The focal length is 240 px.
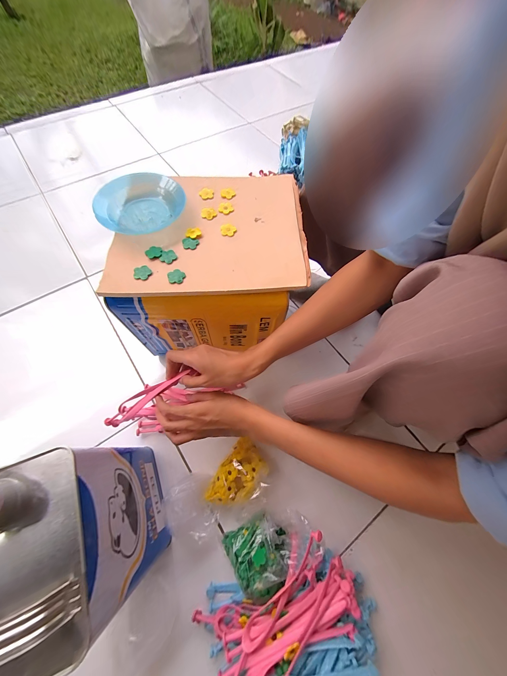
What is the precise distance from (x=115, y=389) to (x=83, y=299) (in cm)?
29.5

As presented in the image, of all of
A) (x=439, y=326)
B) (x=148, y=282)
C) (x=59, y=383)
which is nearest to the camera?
(x=439, y=326)

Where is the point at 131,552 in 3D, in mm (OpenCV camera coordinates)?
(-143, 252, 281)

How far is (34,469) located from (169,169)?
0.97 m

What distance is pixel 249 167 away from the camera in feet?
3.22

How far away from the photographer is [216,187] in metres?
0.39

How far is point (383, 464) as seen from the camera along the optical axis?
0.24 meters

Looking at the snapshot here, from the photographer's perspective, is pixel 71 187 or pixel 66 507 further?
pixel 71 187

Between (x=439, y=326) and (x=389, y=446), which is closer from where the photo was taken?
(x=439, y=326)

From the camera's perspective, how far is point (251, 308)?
35.4cm

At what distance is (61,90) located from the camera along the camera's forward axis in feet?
4.80

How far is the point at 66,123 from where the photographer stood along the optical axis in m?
0.91

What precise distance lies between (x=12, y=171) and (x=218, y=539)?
4.948ft

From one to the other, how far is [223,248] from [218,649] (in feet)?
1.87

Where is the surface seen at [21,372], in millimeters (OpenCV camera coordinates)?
(-585, 86, 603)

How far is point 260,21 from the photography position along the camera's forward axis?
1.43 meters

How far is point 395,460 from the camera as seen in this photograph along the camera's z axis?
24.1 cm

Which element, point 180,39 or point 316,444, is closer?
point 316,444

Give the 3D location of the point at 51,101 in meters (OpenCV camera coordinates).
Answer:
(-1.192, -1.397, 1.410)

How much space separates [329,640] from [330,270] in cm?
57.5

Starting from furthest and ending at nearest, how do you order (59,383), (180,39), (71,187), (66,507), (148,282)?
(180,39)
(71,187)
(59,383)
(148,282)
(66,507)

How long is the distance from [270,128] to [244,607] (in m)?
1.35

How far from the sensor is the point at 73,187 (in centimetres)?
78.3
